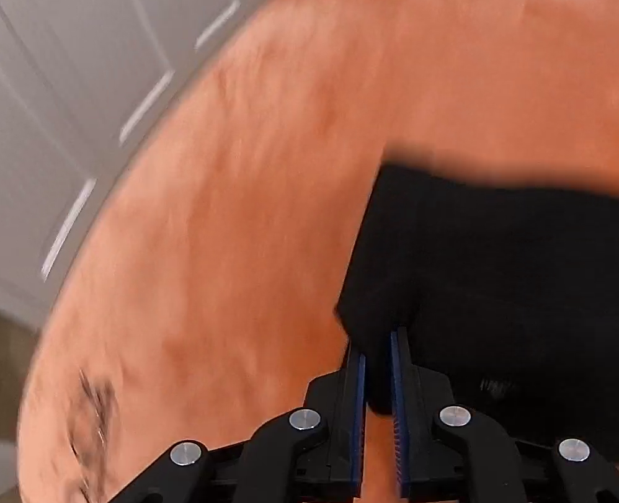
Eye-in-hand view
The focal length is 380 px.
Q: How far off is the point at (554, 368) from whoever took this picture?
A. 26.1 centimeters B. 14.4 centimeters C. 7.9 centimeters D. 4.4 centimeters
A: B.
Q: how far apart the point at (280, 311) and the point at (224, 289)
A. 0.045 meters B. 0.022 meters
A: A.
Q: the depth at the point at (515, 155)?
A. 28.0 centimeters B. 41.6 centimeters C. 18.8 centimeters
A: A.
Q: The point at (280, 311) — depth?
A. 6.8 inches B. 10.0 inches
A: B.
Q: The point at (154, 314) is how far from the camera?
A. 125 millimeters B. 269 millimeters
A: B.
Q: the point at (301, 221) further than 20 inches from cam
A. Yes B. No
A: B.
